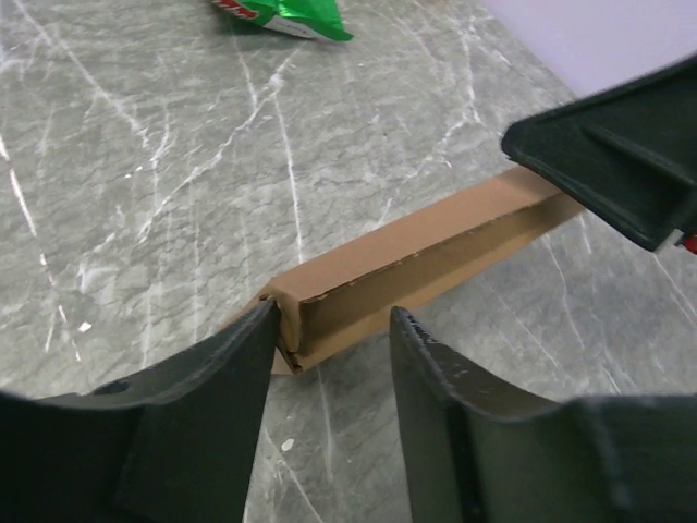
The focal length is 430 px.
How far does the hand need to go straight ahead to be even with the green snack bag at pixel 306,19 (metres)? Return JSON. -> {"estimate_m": 0.372}
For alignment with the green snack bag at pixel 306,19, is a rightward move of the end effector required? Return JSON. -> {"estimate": false}
